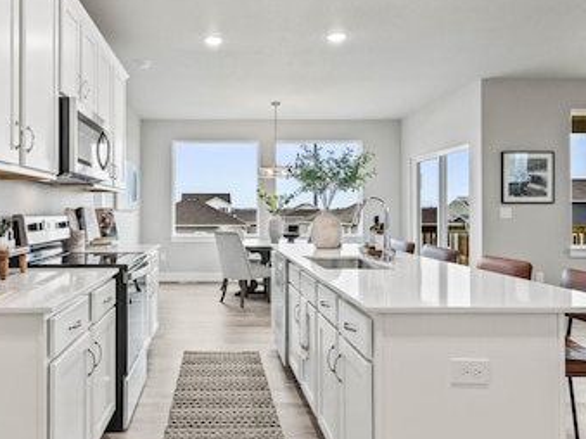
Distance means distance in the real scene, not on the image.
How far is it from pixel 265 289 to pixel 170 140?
9.57 feet

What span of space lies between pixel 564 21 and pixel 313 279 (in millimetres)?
3211

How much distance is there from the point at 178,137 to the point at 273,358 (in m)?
5.07

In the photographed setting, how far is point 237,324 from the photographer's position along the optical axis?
5.33 metres

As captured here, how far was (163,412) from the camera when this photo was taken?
295 cm

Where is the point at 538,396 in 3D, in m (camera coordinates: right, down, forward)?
(0.72, 0.53, 1.75)

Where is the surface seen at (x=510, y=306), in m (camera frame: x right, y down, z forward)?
(0.64, 0.26, 1.74)

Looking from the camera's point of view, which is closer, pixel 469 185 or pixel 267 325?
pixel 267 325

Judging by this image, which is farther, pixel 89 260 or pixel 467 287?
pixel 89 260

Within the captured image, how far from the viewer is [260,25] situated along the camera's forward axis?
4200 millimetres

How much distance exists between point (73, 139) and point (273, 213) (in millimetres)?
5761

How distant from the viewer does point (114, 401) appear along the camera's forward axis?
262 cm

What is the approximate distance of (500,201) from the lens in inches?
251

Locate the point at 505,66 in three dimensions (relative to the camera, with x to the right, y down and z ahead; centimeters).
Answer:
(208, -152, 576)

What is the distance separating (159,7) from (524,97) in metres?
4.35

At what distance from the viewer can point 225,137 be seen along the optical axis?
8.42m

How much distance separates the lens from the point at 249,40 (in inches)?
180

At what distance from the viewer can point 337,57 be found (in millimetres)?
5220

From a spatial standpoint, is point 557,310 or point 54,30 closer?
point 557,310

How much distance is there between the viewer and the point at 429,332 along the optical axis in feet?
5.63

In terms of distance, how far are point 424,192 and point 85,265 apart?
21.3ft

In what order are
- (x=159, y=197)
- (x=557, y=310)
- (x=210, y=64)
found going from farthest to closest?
1. (x=159, y=197)
2. (x=210, y=64)
3. (x=557, y=310)

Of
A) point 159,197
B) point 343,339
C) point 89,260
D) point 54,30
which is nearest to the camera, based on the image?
point 343,339
